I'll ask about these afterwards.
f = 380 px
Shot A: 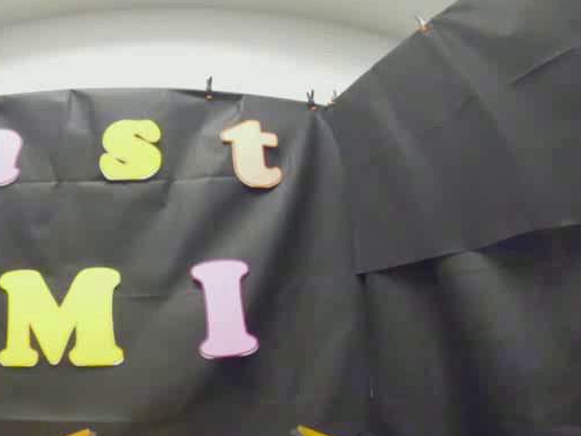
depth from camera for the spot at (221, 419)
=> 848 mm.
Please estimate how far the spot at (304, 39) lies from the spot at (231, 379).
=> 2112 mm.
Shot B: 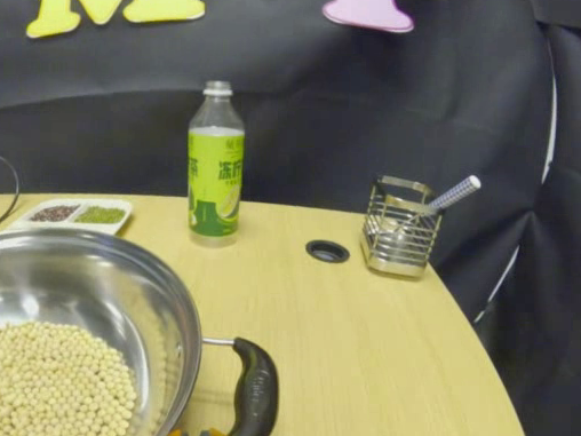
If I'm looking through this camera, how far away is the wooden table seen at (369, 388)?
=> 243 mm.
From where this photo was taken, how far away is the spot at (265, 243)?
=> 455 mm.
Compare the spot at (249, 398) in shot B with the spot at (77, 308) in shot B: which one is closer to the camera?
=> The spot at (249, 398) in shot B.
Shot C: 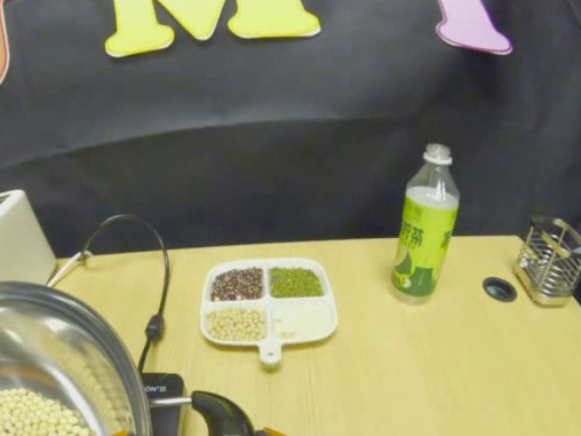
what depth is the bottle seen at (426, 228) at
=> 398 mm.
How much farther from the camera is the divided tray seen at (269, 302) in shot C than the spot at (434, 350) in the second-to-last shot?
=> 129 mm.
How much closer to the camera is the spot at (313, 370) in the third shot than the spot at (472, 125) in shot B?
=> 333 mm.
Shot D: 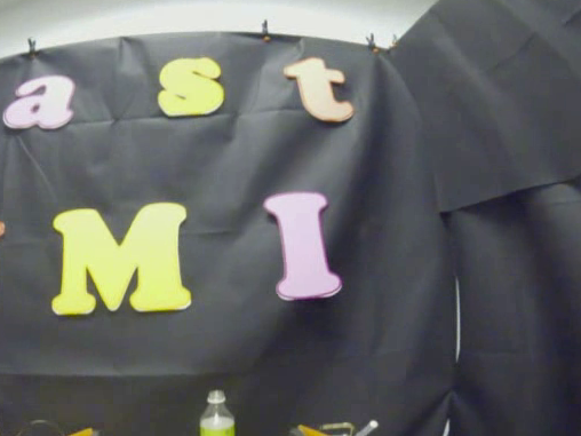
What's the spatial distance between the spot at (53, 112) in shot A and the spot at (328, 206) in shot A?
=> 1031 mm.
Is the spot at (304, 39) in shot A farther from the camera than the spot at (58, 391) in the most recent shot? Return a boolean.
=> True
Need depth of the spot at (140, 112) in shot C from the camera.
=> 560 mm.
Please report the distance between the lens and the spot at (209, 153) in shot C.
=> 609 mm.
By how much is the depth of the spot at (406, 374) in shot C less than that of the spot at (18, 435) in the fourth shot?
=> 216 mm.
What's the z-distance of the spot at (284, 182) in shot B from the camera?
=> 708 mm.
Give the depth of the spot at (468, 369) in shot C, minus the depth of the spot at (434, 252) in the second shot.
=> -434 mm.
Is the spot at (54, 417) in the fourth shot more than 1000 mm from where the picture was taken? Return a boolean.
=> False
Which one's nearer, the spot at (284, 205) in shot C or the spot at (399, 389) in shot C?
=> The spot at (399, 389) in shot C.
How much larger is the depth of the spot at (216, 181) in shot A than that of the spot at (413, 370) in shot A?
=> 321 mm.
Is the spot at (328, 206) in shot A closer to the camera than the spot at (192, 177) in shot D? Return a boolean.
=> False
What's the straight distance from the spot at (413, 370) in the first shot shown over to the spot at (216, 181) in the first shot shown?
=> 891 mm.
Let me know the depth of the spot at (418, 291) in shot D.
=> 963 mm.
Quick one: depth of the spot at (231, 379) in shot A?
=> 911 mm.
